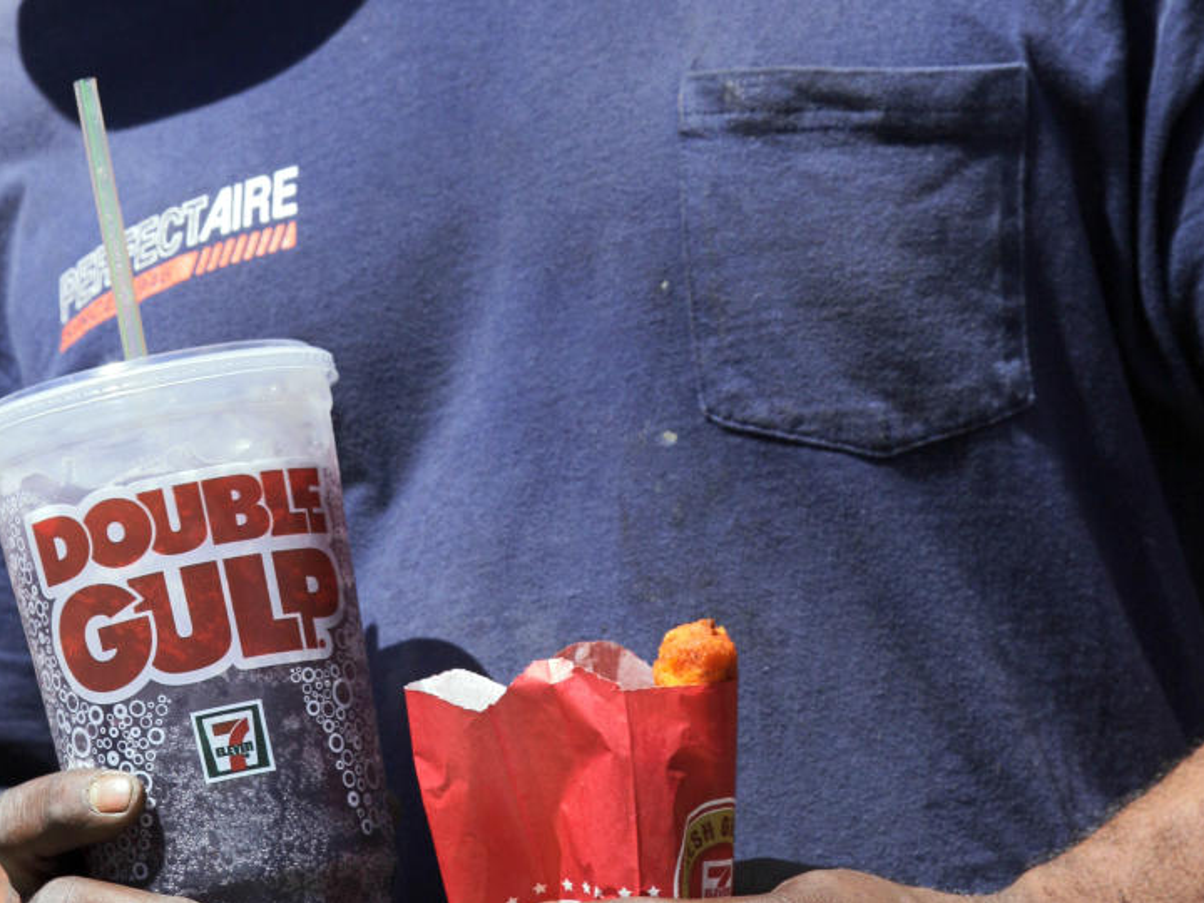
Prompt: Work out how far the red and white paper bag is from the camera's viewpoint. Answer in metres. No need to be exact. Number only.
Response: 0.76

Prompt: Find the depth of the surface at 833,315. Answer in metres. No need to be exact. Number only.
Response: 0.86

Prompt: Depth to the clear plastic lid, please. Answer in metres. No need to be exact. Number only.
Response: 0.77

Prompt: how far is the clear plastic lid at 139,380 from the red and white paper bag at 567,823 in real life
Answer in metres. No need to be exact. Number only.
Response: 0.17

